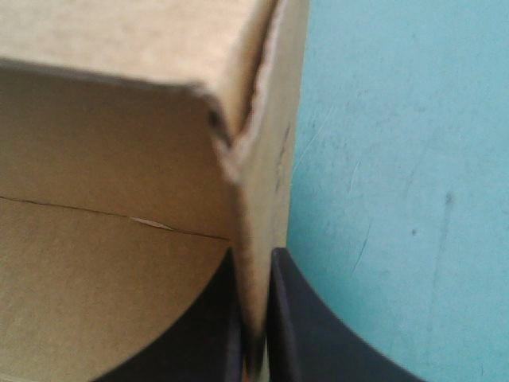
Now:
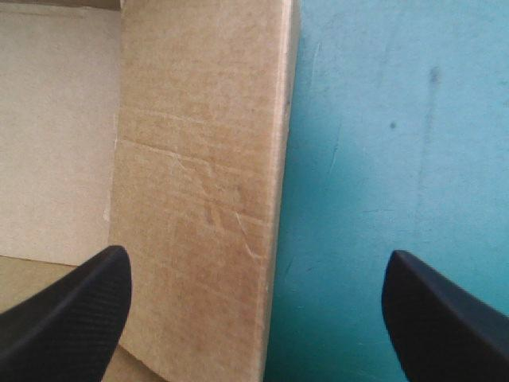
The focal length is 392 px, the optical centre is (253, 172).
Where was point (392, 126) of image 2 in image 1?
[413, 232]
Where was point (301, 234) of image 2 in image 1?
hidden
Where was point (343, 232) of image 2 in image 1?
[365, 317]
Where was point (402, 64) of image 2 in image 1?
[423, 186]
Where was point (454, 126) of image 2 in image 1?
[464, 240]
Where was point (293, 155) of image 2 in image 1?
[330, 243]
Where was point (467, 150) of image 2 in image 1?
[475, 262]
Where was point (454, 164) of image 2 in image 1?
[464, 272]
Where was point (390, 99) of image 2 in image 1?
[413, 210]
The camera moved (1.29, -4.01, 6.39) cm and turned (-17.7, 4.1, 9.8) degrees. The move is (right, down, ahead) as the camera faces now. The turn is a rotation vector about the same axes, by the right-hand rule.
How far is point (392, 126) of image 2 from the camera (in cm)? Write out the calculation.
In image 1: (413, 232)
Lens distortion: small
With the camera's turn undone = (413, 232) rotated by (17.7, -4.1, -9.8) degrees = (380, 85)
Shift in y = 85 − 126 = -41 px
Pixels from centre = 85 − 172 = -87 px
Depth = (focal length × move down − pixels from centre × move ahead) / shift = (392 × (-4.01) − (-87) × 6.39) / (-41) = (-1571.92 − (-555.93)) / (-41) = -1015.99 / (-41) = 24.8 cm
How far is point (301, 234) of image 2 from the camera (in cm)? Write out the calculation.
In image 1: hidden, so can't triangulate
Depth by eye ≈ 25.8 cm
